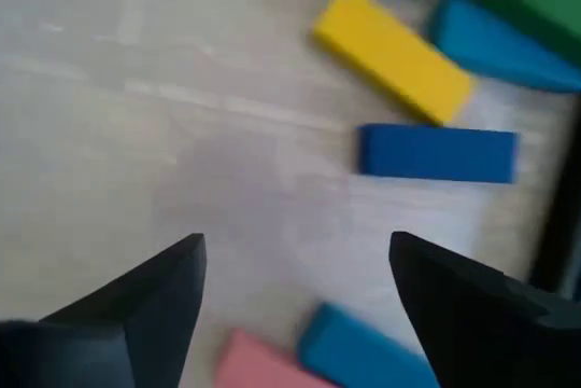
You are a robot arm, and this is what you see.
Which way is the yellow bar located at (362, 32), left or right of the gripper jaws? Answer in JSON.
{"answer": "right"}
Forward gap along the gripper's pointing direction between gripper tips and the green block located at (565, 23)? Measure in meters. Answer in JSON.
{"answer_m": 0.067}
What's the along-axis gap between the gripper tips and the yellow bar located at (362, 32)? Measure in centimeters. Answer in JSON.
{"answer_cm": 7.3}
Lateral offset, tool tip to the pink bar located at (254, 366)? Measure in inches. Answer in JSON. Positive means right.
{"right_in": -0.6}
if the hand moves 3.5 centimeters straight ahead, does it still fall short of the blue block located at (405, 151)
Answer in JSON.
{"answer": true}
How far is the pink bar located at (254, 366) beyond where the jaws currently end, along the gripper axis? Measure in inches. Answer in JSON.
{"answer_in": 1.3}
